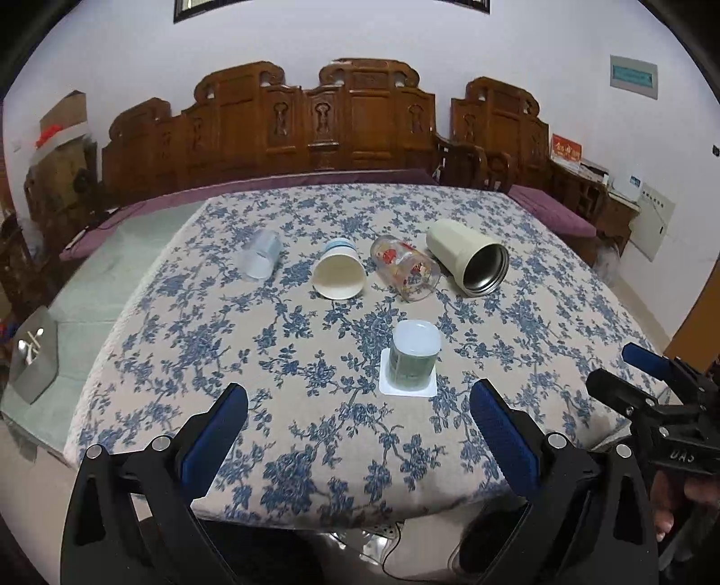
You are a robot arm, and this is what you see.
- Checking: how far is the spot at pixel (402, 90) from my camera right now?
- 112.5 centimeters
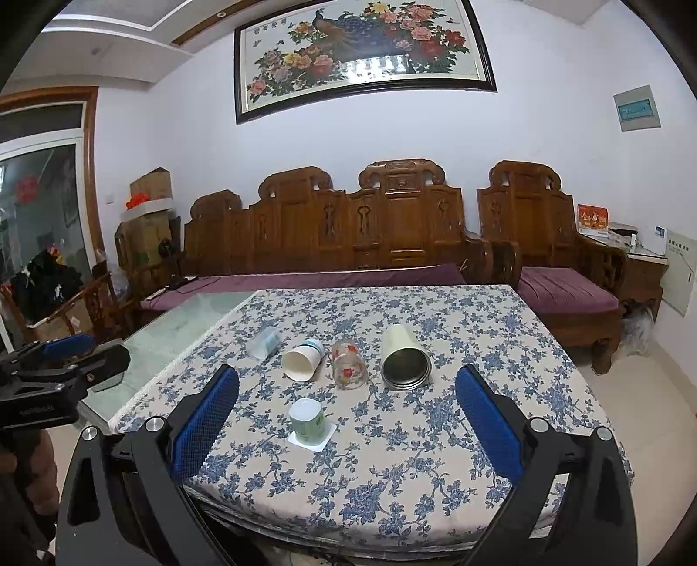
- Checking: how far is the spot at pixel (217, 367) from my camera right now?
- 57.2 centimeters
